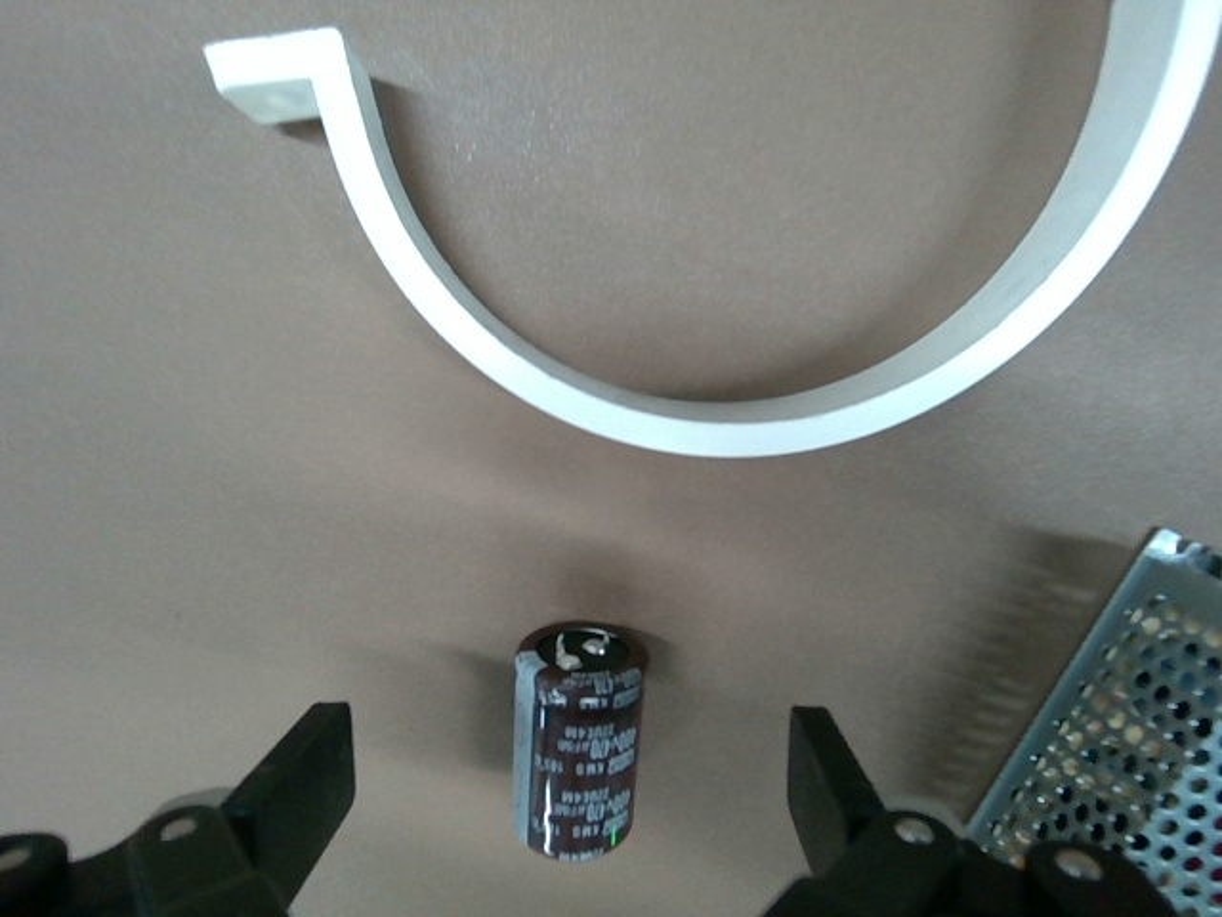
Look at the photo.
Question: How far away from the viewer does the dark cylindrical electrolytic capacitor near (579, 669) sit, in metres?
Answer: 0.165 metres

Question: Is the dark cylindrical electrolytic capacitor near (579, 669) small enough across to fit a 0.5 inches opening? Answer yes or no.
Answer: no

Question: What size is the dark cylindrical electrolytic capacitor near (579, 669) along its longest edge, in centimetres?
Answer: 5.3 centimetres

